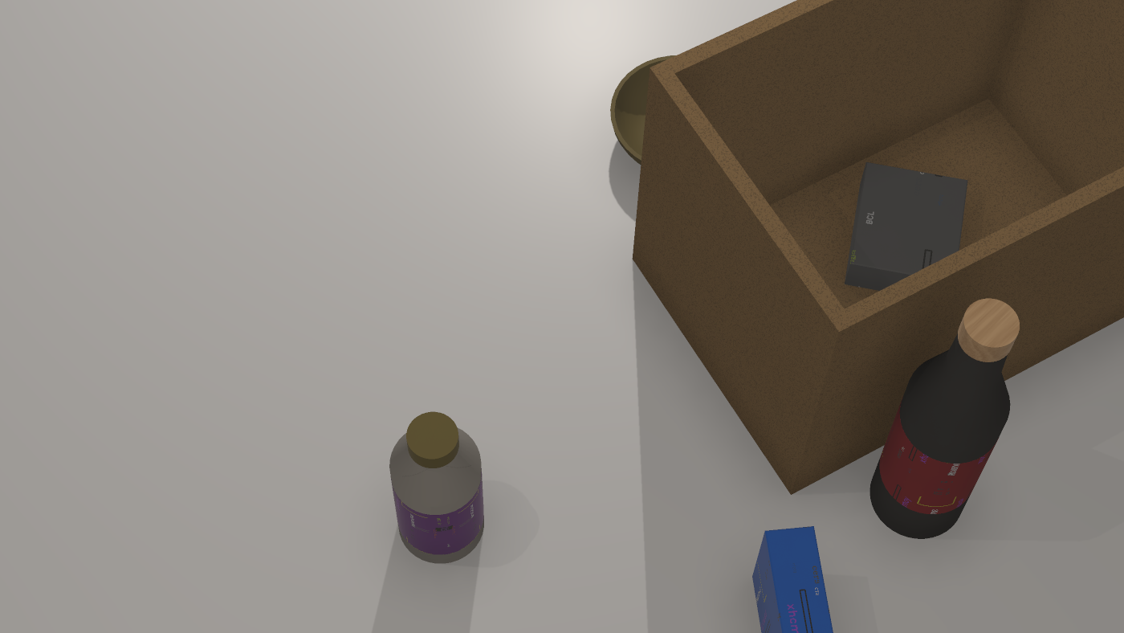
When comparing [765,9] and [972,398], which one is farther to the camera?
[765,9]

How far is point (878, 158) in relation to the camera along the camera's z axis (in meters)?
1.37

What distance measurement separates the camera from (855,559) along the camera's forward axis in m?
1.23

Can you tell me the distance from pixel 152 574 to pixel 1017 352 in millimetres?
566

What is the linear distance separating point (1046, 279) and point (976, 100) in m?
0.26

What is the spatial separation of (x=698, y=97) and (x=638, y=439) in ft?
0.76

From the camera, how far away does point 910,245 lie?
1.30 meters

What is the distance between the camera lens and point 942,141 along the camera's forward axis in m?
1.37

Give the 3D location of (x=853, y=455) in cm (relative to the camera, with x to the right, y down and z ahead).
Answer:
(18.7, 8.9, 124.8)

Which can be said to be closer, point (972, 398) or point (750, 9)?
point (972, 398)

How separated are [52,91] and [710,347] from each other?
510 mm

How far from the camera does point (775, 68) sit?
1.19 metres

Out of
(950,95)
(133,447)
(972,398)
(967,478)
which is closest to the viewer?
(972,398)

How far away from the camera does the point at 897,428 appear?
1152mm

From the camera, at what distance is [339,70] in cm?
140.0

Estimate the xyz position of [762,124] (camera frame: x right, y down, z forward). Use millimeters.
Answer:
(128, -123, 1243)

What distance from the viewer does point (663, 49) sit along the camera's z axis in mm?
1413
